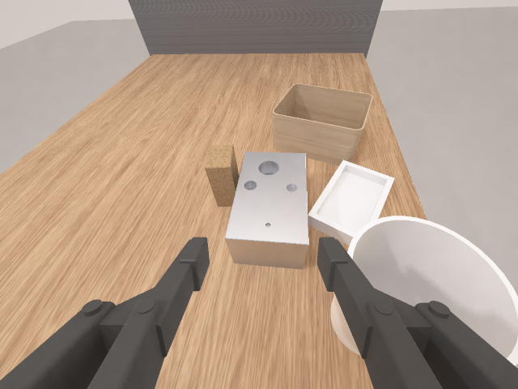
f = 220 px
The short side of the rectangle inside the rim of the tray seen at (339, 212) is 5.3 centimetres.
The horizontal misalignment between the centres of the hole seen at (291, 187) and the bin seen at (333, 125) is 16.4 centimetres.
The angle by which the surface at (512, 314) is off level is 82°.
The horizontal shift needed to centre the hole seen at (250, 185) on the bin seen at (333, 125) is 17.9 centimetres.
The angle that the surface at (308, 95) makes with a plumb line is 0°.
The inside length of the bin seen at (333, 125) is 12.0 centimetres.
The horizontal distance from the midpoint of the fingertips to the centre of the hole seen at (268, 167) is 13.2 centimetres.
